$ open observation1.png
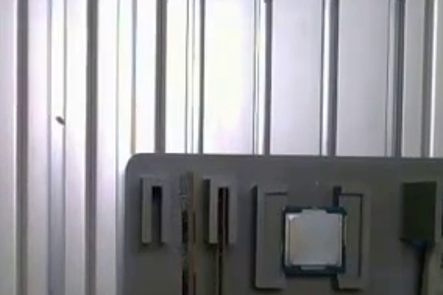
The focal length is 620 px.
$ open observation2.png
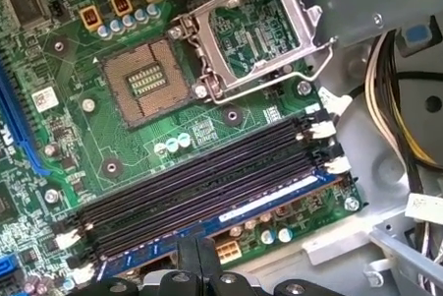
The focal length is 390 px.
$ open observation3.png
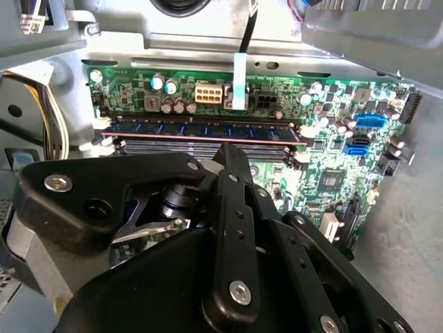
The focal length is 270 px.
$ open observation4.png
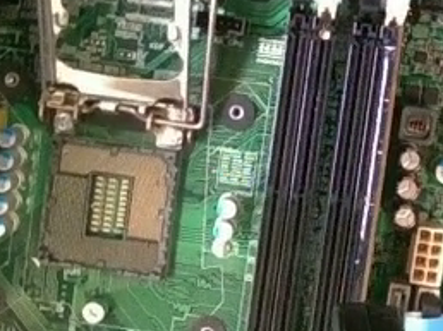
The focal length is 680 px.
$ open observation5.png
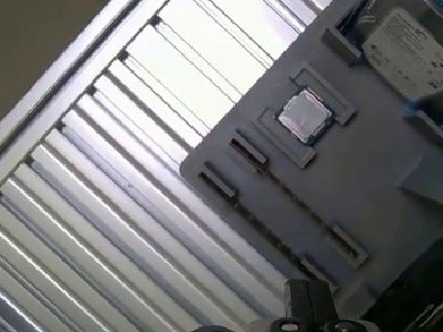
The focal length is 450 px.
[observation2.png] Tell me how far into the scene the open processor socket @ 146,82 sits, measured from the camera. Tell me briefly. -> Looks like 8.6 inches.
